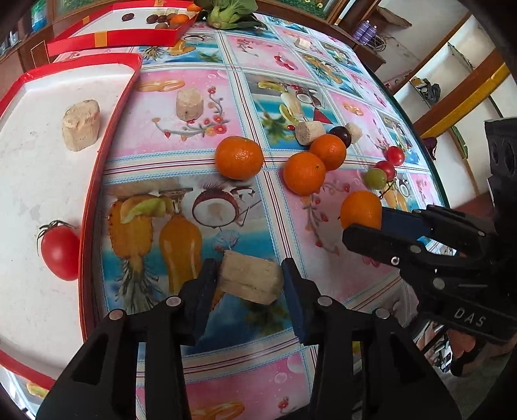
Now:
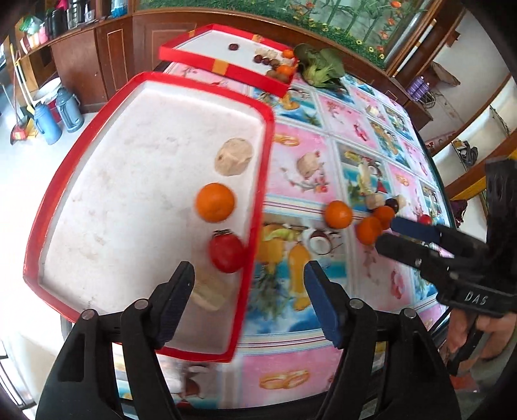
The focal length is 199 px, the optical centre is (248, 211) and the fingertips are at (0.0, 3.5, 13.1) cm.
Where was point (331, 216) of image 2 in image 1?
[221, 161]
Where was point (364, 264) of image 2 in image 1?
[307, 227]
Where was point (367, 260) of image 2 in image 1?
[311, 220]
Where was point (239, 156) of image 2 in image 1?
[77, 121]
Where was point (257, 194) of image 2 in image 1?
[98, 162]
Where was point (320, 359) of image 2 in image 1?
[253, 384]
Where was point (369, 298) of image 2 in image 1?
[327, 279]
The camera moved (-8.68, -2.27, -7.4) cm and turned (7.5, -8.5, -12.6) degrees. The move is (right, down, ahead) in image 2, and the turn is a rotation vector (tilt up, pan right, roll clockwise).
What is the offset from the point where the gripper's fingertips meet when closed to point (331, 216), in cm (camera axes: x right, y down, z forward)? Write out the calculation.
Same point in image 1: (221, 161)
Lens distortion: too large to triangulate
Estimated depth ~ 21.2 cm
Right of the camera ~ 9.4 cm
Down from the camera ~ 0.5 cm
Offset = (right, down, depth) - fingertips = (9.4, 0.5, 21.2) - (0.0, 3.5, 13.1) = (9.4, -3.0, 8.1) cm
Would closing now pinch that exact spot? no
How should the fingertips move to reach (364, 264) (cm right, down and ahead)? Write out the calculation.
Same point in image 1: (307, 227)
Lens distortion: too large to triangulate
Estimated depth ~ 22.2 cm
Right of the camera ~ 15.1 cm
Down from the camera ~ 6.9 cm
Offset = (right, down, depth) - fingertips = (15.1, 6.9, 22.2) - (0.0, 3.5, 13.1) = (15.1, 3.4, 9.1) cm
Would closing now pinch that exact spot? no
